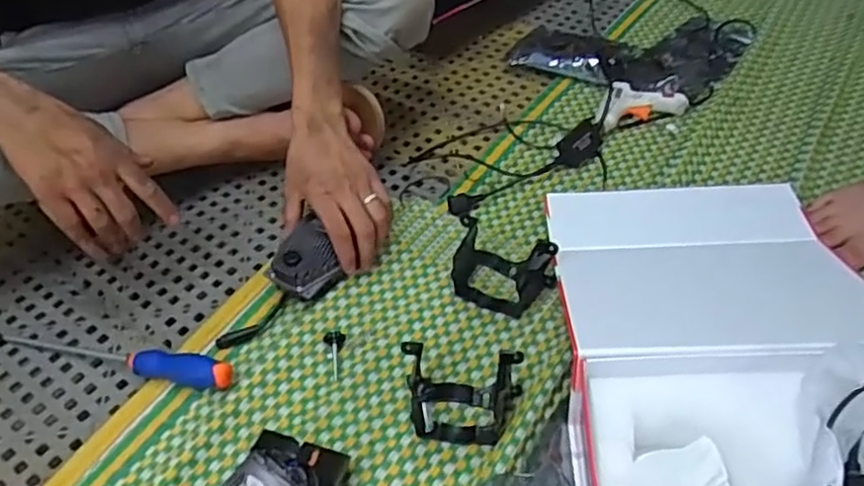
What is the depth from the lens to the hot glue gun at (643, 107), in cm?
94.3
